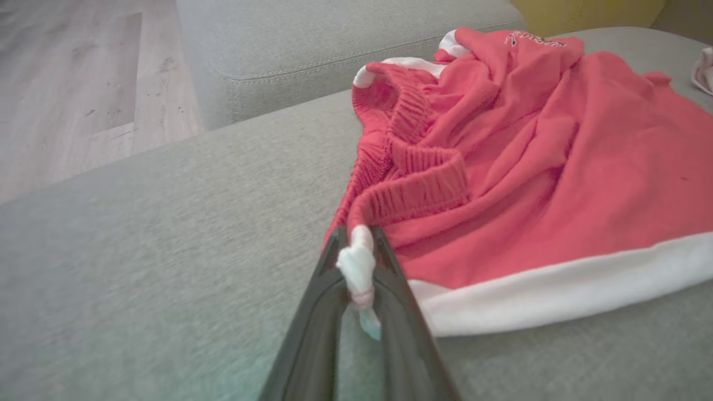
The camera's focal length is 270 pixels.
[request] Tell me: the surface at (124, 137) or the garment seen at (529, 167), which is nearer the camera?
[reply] the garment seen at (529, 167)
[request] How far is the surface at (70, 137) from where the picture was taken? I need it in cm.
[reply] 78.5 cm
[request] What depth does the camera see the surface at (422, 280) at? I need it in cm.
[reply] 10.1 cm
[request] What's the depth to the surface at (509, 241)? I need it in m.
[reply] 0.111 m
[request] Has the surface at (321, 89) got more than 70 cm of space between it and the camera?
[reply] no
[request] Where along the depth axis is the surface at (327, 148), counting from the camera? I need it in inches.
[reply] 6.7 in
